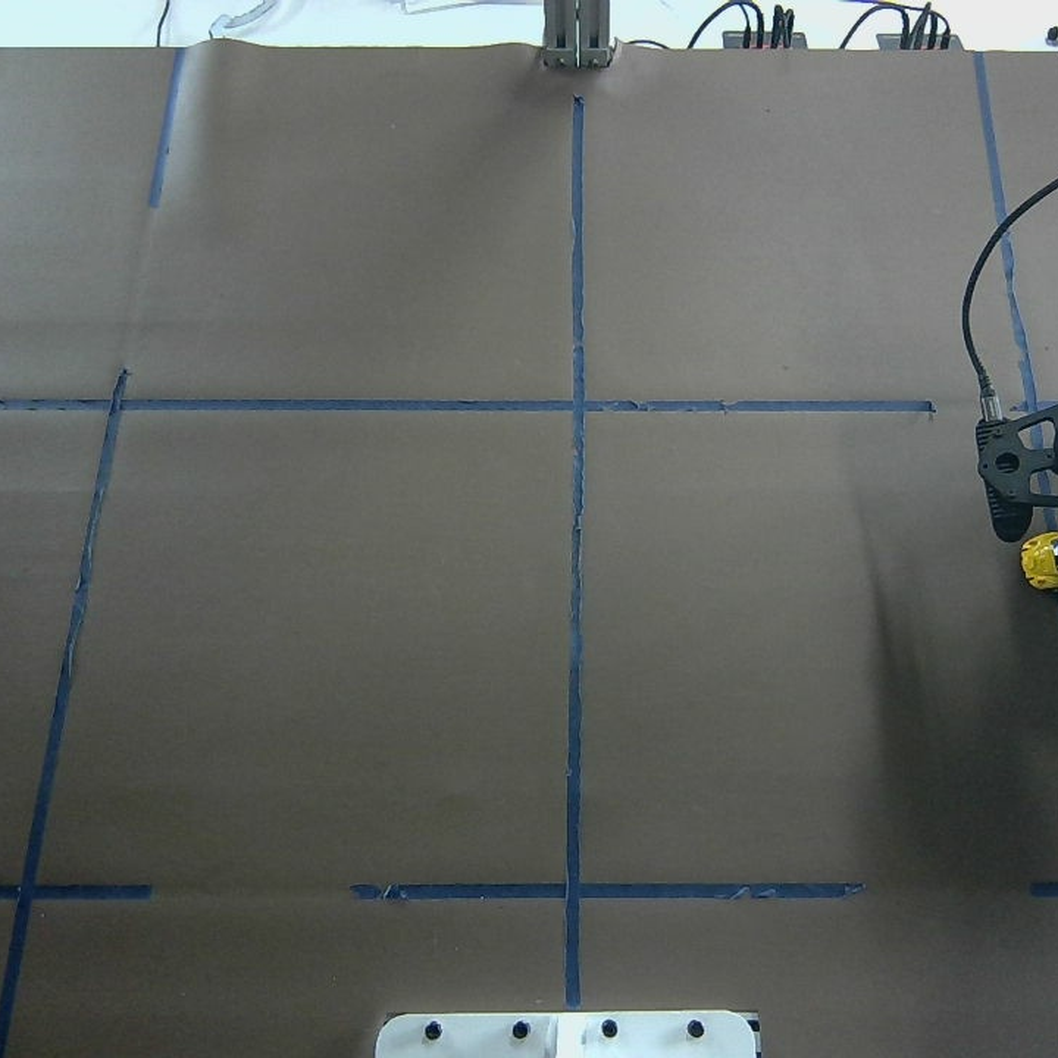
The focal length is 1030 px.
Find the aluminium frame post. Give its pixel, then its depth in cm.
(576, 33), 99.3 cm
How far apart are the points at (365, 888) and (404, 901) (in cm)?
3.1
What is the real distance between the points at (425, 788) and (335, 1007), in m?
0.161
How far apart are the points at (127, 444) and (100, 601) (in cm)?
14.2
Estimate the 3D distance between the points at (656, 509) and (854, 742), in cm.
24.5
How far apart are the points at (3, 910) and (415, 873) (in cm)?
29.6
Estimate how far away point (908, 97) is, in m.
1.024
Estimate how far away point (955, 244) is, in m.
0.964
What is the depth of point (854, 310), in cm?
93.5
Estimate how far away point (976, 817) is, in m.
0.779
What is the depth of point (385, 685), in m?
0.812
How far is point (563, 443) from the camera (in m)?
0.885
